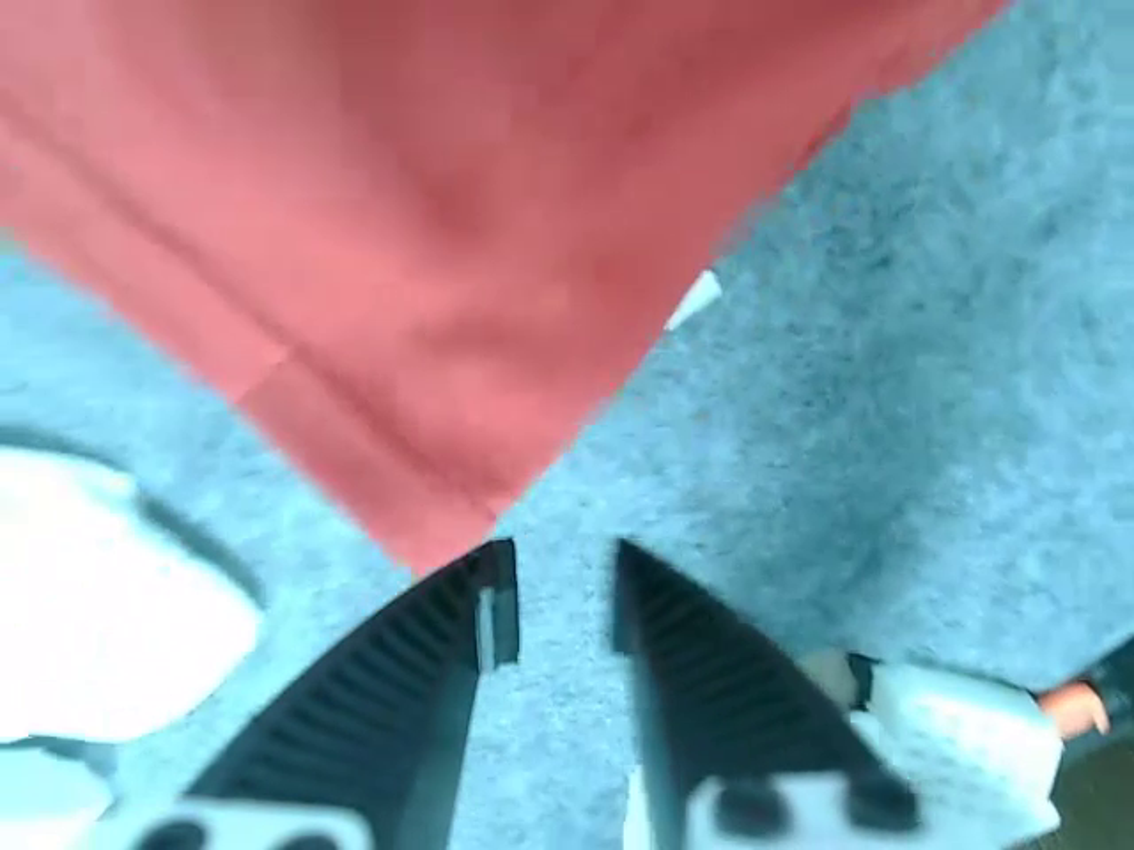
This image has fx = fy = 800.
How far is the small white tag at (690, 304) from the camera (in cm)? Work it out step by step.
Physical size ~ 1.5 cm
Opposite edges: (666, 329), (717, 278)
Size in the image = sqrt((717 - 666)**2 + (329 - 278)**2) = 72 px
Distance = focal length * physical size / size in the image = 800 * 1.5 / 72 = 16.7 cm
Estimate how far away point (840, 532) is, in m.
0.209
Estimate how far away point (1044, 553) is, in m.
0.219
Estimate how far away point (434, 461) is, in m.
0.186
